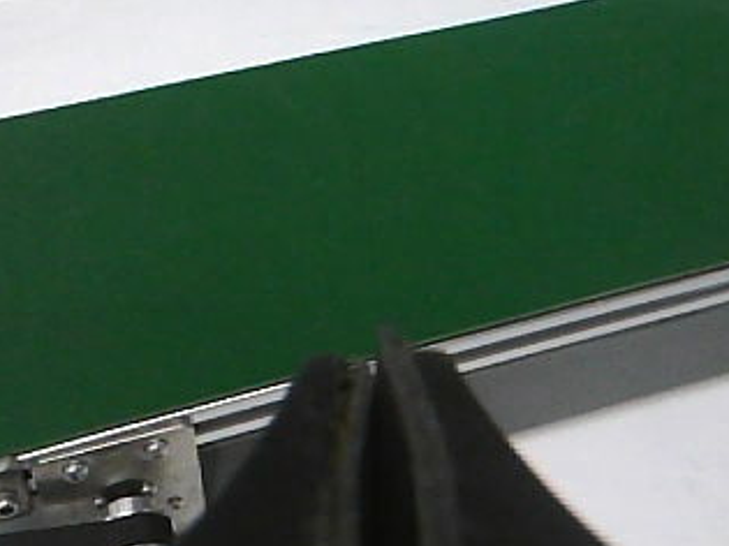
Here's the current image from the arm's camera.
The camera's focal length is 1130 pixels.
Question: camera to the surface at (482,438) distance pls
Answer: 9.9 centimetres

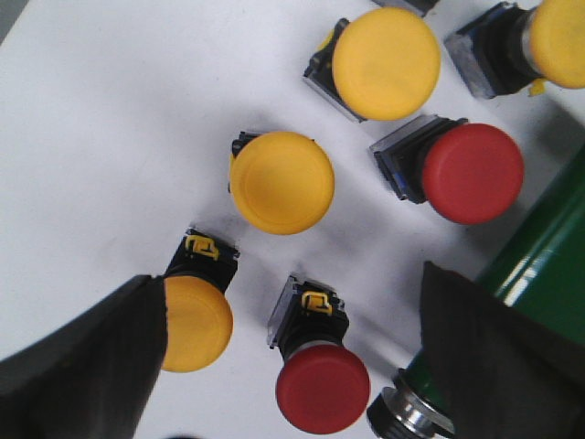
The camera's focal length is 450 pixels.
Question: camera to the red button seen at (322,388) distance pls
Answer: 17.9 centimetres

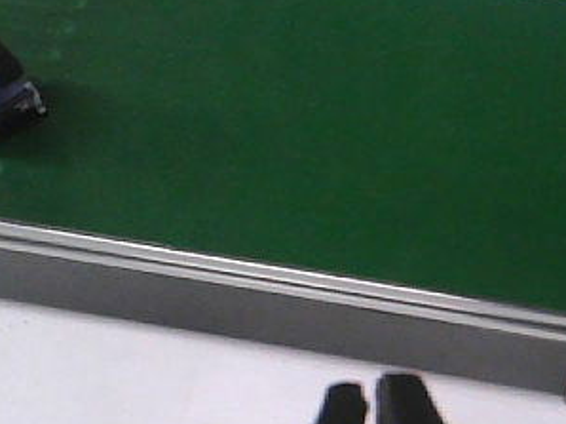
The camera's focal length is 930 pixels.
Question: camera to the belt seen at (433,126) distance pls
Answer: 35.4 centimetres

